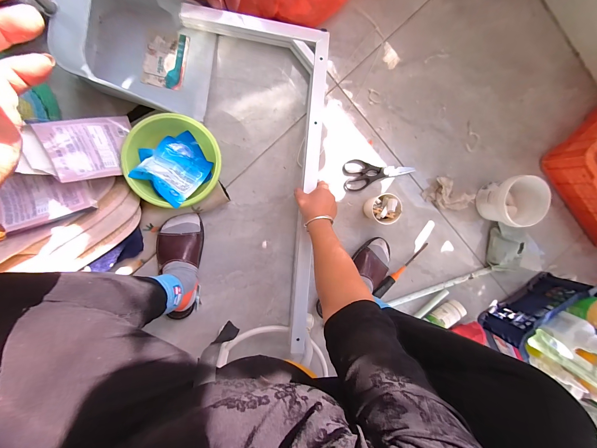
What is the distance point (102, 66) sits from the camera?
573 mm

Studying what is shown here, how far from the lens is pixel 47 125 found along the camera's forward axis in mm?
470

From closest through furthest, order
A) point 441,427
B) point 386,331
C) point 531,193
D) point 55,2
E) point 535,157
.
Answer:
1. point 441,427
2. point 386,331
3. point 55,2
4. point 531,193
5. point 535,157

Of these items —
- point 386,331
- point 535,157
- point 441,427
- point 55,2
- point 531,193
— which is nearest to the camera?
point 441,427

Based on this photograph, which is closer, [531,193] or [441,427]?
[441,427]

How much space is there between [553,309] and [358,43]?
82.9 cm

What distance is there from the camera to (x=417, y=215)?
27.23 inches

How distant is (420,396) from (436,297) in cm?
55.9

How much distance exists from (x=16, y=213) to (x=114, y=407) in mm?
428

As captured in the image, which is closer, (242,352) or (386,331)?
(386,331)

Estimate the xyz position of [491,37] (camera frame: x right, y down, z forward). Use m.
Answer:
(0.508, -0.491, 0.676)

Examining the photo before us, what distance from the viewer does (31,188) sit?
0.483 metres

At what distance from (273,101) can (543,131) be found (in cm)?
76.1

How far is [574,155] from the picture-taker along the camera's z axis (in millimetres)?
649

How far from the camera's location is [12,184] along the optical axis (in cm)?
47.2

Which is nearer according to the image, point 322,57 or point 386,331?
point 386,331

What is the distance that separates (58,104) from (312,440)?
0.798m

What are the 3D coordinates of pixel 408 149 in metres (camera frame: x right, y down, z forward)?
(0.298, -0.202, 0.694)

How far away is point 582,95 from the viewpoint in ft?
2.419

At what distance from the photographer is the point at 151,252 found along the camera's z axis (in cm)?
61.6

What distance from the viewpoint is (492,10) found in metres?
0.670

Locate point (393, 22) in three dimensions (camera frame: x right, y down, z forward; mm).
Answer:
(235, -499, 635)

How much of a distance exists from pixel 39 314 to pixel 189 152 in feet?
1.439
